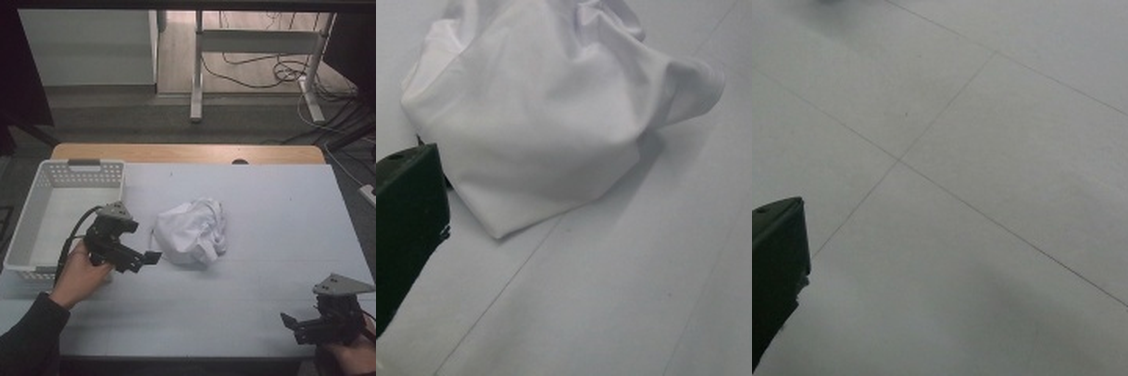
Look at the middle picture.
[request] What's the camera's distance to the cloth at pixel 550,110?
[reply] 16.9 cm
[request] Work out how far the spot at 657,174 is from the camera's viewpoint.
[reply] 22.7 cm
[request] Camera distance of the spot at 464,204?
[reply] 20.0 cm
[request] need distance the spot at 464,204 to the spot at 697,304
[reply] 14.6 cm
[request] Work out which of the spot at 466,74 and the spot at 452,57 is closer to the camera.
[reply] The spot at 466,74
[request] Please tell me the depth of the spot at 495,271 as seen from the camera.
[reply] 18.5 cm
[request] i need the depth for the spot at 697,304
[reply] 18.9 cm
